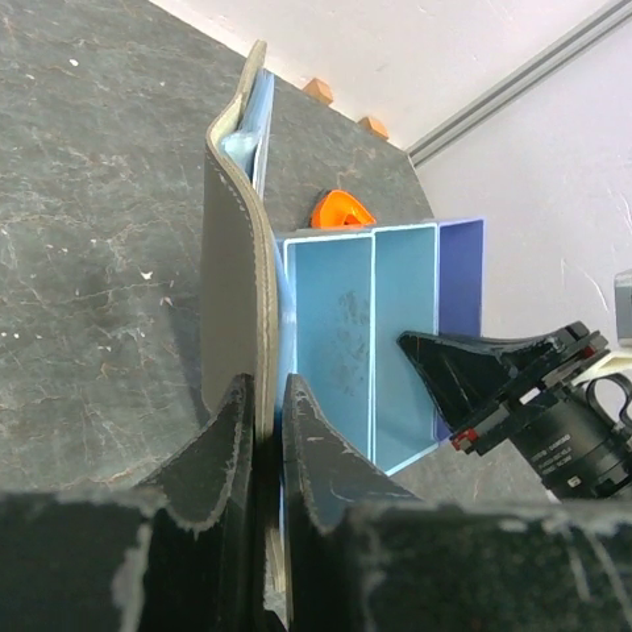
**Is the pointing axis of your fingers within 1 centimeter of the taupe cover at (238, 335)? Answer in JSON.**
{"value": false}

